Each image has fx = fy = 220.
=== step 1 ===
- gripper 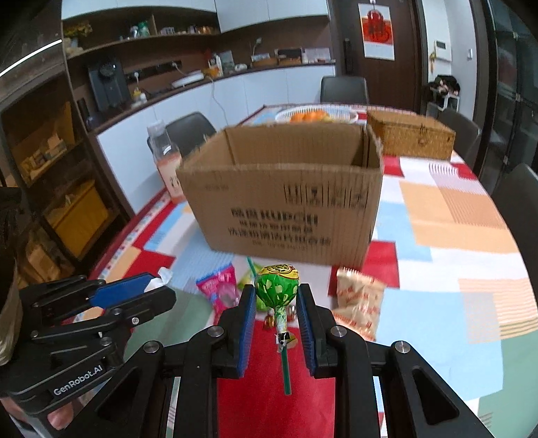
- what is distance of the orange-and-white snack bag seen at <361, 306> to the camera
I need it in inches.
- 7.6 inches.
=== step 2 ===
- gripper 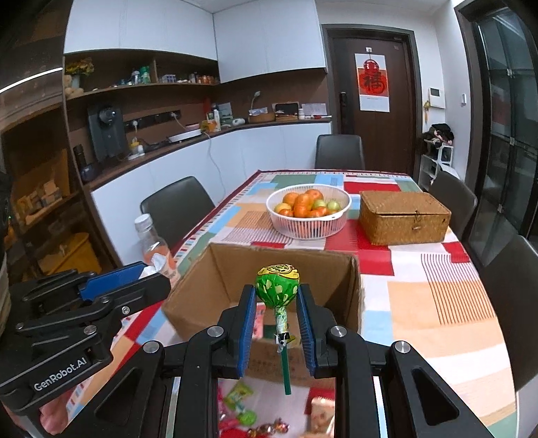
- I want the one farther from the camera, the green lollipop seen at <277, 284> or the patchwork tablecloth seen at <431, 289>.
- The patchwork tablecloth.
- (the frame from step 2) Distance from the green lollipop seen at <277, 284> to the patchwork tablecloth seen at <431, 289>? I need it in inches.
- 17.1 inches.
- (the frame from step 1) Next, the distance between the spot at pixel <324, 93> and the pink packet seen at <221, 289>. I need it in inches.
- 67.1 inches.
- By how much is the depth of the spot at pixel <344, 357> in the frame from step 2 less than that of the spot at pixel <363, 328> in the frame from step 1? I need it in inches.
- 4.7 inches.
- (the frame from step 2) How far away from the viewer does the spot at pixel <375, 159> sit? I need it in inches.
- 85.6 inches.
